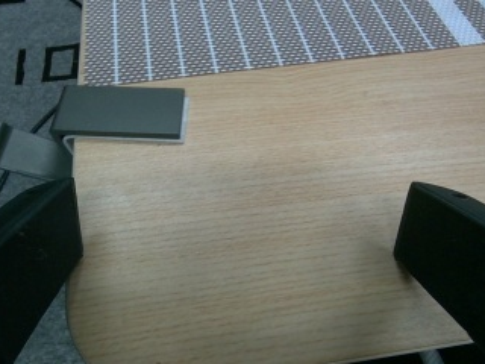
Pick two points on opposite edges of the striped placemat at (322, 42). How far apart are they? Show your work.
Actual size ≈ 16.5 cm
Edges: (87, 42), (482, 42)
Apparent size = 482 - 87 = 395 px
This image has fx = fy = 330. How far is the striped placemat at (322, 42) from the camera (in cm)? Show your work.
Depth = focal length · actual size / apparent size = 330 · 16.5 / 395 = 13.8 cm
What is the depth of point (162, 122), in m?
0.113
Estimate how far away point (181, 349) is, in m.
0.085
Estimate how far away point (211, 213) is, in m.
0.102
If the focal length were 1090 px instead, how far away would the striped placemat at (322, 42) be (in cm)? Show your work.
Depth = focal length · actual size / apparent size = 1090 · 16.5 / 395 = 45.5 cm
